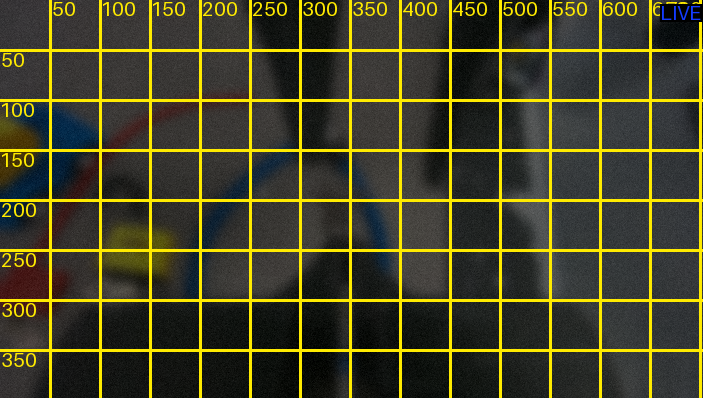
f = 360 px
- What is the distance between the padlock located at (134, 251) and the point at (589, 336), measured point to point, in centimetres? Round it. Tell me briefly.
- Around 30 cm.
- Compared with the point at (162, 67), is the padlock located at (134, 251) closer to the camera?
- Yes
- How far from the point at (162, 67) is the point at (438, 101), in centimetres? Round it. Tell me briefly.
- ~34 cm
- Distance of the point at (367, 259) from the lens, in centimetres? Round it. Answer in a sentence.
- The point at (367, 259) sits about 11 cm away.
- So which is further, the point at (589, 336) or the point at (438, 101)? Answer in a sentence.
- It's the point at (438, 101).
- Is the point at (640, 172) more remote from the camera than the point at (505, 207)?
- Yes
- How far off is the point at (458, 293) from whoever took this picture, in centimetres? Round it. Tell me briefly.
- 35 cm, roughly.
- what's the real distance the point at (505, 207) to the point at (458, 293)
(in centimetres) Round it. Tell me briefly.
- Around 12 cm, point to point.
